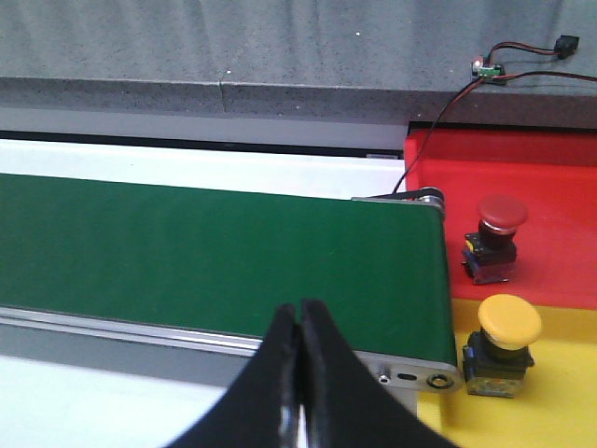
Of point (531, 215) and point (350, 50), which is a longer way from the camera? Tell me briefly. Looks like point (350, 50).
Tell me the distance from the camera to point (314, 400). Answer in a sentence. I'd estimate 7.7 cm.
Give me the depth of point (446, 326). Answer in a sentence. That's 30.1 cm.
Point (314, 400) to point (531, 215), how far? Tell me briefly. Roughly 46.6 cm.
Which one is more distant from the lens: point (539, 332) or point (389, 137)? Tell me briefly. Looks like point (389, 137).
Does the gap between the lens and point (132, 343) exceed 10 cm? Yes
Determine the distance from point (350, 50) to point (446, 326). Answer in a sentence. I get 40.6 cm.
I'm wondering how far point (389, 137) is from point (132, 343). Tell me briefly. ~37.5 cm
